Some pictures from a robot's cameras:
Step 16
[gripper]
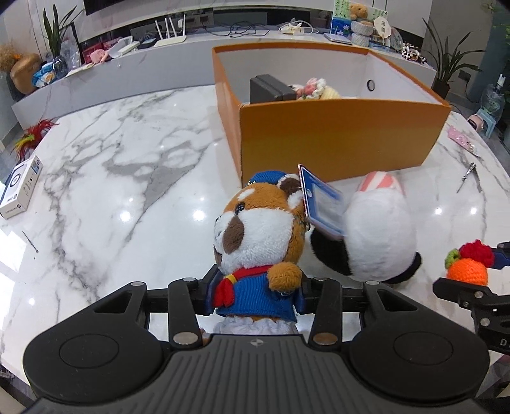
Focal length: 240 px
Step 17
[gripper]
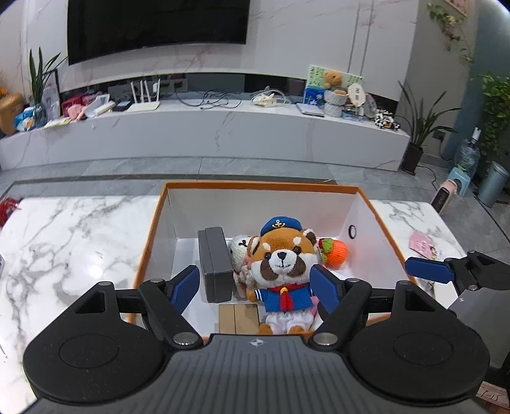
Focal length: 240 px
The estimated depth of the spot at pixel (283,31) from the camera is 113.2 centimeters.
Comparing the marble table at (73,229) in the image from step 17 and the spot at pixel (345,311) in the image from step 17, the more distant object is the marble table at (73,229) in the image from step 17.
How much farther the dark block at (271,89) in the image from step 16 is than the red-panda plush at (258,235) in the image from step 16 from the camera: 16.6 centimeters.
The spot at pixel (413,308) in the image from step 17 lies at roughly 7.7 centimeters from the camera.
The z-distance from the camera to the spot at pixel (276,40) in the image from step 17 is 117.2 centimeters.
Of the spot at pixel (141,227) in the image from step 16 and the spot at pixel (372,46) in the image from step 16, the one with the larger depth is the spot at pixel (372,46) in the image from step 16.
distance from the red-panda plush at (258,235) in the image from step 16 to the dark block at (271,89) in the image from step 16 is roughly 24.0 centimeters
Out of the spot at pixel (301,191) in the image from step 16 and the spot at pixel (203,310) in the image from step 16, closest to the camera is the spot at pixel (203,310) in the image from step 16.
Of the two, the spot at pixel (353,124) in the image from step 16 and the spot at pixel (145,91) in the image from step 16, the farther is the spot at pixel (145,91) in the image from step 16.
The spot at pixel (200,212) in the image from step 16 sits 25.9 centimeters from the camera.
